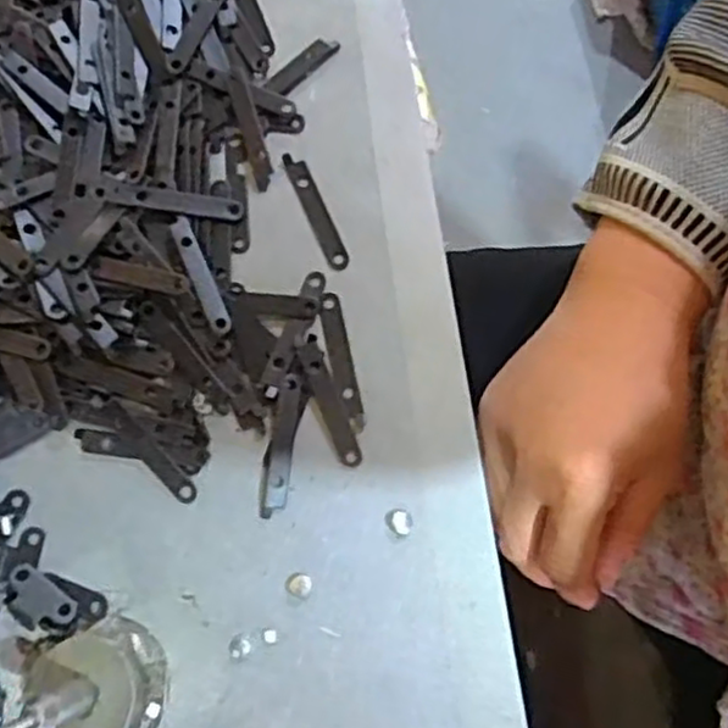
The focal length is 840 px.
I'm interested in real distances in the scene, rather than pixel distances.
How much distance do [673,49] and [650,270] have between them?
0.335 feet

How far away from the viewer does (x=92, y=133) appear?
34.6 centimetres

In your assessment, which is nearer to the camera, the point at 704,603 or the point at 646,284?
the point at 646,284

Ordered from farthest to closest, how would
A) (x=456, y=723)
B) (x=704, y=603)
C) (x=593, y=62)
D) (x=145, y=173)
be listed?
(x=593, y=62) → (x=704, y=603) → (x=145, y=173) → (x=456, y=723)

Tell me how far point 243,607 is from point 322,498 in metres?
0.049

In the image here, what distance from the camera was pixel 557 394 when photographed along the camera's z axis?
13.11 inches

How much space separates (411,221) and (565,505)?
12.6 cm

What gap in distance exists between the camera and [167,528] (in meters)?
0.326

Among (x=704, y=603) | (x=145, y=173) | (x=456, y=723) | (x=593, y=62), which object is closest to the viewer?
(x=456, y=723)

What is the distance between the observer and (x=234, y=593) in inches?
12.58

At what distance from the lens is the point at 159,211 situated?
33.8cm

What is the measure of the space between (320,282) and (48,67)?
0.149 meters

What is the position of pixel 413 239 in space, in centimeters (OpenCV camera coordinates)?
(2.0, -5.0, 33.7)

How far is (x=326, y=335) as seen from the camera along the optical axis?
0.334 m

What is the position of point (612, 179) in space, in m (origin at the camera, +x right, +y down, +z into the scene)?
(0.107, -0.079, 0.355)

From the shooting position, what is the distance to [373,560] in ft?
1.043

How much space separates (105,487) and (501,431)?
15.8 cm

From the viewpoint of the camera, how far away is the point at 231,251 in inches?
13.49

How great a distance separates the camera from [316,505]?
0.323 meters

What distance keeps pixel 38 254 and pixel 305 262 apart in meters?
0.105

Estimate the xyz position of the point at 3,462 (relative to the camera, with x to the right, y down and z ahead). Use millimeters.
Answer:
(-139, 38, 331)

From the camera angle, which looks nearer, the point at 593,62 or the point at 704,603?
the point at 704,603

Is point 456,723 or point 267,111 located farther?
point 267,111
